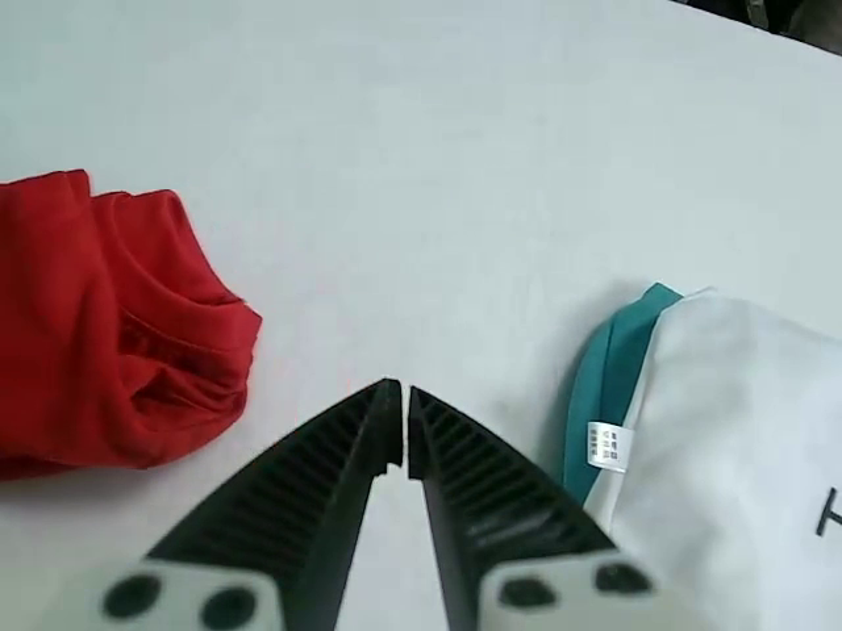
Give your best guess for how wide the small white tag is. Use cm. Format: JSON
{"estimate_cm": 1.4}
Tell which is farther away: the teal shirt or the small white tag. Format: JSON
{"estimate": "teal shirt"}
